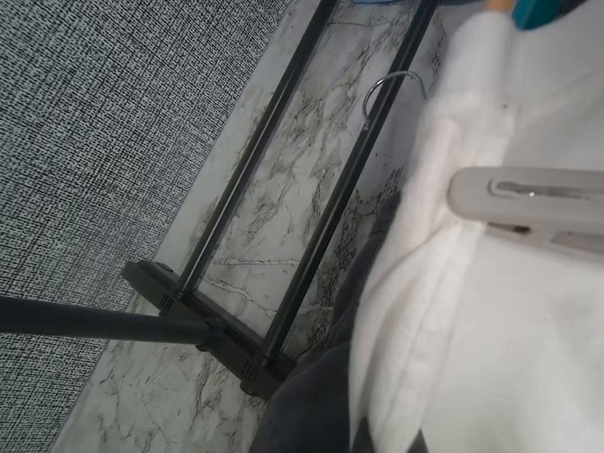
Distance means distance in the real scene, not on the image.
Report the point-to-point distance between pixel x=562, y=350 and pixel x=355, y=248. 26.6 centimetres
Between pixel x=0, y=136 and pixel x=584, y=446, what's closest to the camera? Pixel x=584, y=446
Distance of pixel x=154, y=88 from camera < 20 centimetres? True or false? False
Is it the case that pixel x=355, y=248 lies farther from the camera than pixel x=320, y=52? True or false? False
